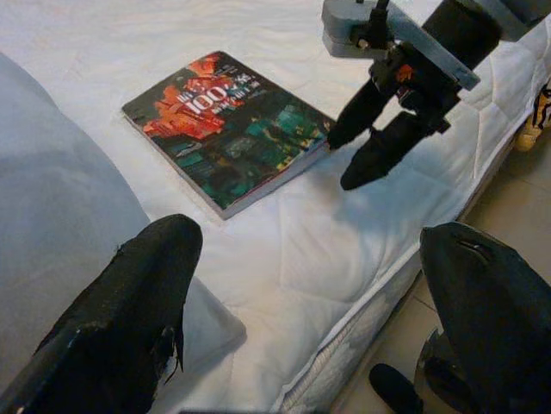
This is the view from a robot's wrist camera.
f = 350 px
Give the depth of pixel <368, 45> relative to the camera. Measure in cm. Depth: 21.3 cm.
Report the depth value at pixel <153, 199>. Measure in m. Roughly 0.338 m.
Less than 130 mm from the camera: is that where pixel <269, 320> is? No
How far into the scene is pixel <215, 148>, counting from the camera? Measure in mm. About 361 mm.
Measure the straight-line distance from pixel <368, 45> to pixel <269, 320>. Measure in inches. About 8.3 in, straight-line.
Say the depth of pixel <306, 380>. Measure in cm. Close to 31.3 cm.
